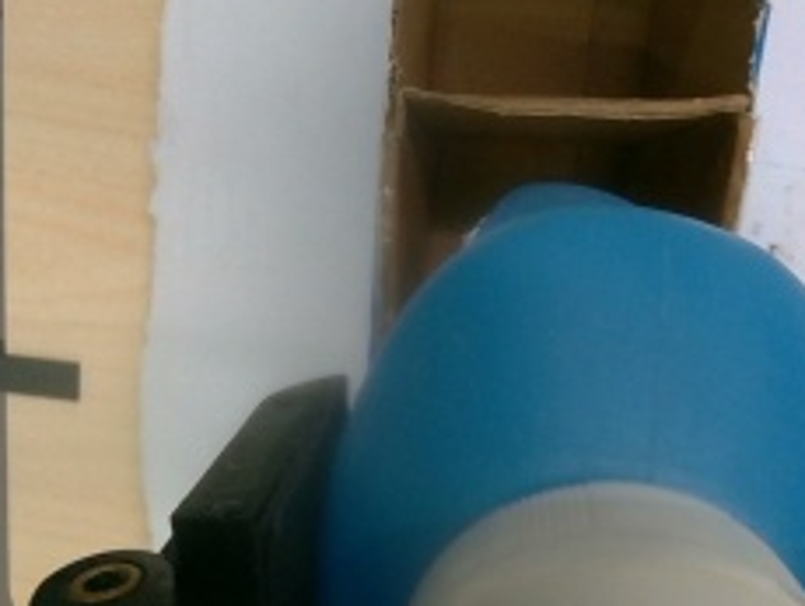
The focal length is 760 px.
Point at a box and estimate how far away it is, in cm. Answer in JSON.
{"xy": [575, 64], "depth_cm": 35.1}
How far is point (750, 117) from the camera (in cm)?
20.5
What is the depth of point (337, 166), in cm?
37.2
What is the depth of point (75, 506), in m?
0.424
